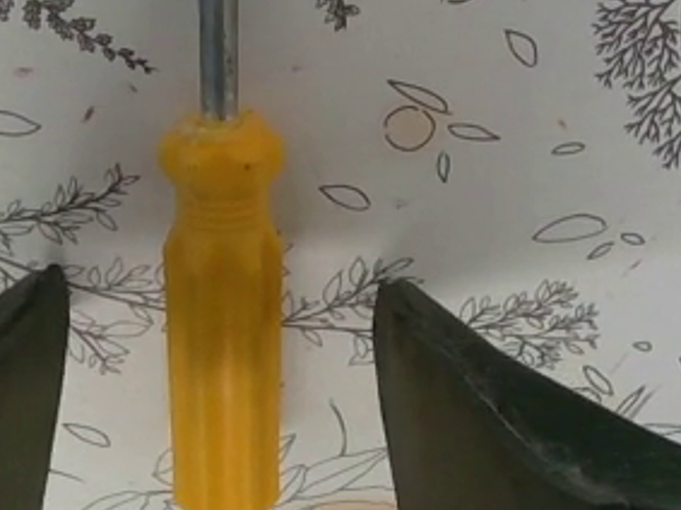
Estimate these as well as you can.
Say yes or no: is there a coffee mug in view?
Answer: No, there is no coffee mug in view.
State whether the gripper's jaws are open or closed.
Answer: Open
At what distance from the camera does the spot at pixel 30,297 appear? Answer in a sentence.
Answer: Along the camera's viewing axis, the spot at pixel 30,297 is 12.8 cm out.
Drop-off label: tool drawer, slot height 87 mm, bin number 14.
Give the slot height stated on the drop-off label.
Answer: The slot height is 87 mm.
Give the 3D distance separating the screwdriver at 215,66 and the spot at pixel 475,111. Answer in a sentence.
Answer: The distance separating the screwdriver at 215,66 and the spot at pixel 475,111 is roughly 3.9 cm.
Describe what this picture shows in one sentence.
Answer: A screwdriver with a yellow-orange handle lies on a white surface printed with leaves and branches, between two dark gripper fingers.
